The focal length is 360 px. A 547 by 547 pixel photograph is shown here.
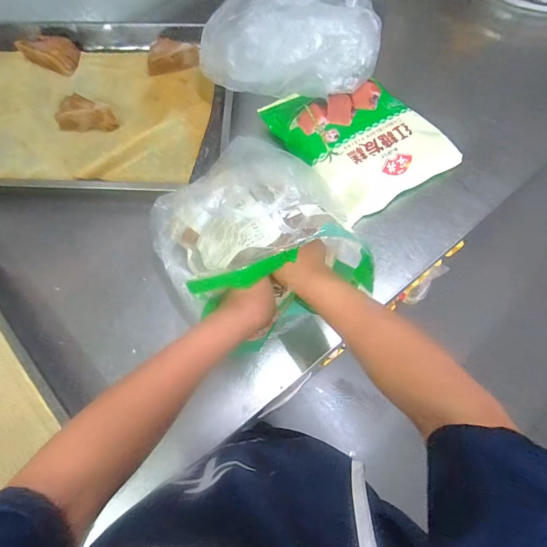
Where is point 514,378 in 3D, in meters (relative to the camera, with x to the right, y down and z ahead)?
(0.873, 0.380, 1.316)

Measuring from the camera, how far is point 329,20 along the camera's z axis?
22.13 inches

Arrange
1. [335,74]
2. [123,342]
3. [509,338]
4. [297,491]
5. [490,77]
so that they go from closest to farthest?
[297,491] → [123,342] → [335,74] → [490,77] → [509,338]

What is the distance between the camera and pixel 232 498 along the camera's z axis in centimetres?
29.0

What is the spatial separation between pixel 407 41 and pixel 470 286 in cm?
95.6

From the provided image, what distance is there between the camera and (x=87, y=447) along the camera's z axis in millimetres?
278

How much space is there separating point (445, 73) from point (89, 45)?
2.746 feet

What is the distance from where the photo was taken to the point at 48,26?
79.0 centimetres

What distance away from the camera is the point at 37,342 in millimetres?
564

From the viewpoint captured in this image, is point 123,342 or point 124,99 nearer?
point 123,342

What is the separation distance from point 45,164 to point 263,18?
0.480 metres

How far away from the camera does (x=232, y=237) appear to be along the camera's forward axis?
41.3 centimetres

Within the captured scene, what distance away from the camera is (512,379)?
1.322 meters

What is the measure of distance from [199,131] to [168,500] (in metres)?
0.630

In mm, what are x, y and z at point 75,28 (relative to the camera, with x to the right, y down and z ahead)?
(-422, -523, 774)

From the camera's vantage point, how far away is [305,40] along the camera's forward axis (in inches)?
21.51

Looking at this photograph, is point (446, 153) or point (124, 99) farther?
point (124, 99)

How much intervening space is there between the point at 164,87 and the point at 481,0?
0.782m

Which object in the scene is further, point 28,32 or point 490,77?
point 490,77

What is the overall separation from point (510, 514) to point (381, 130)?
58.3 cm

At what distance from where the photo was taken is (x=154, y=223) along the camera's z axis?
55.1 centimetres

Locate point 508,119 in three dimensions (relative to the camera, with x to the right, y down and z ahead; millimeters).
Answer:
(451, -295, 696)

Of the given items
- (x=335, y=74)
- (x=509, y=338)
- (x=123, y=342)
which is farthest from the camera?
(x=509, y=338)
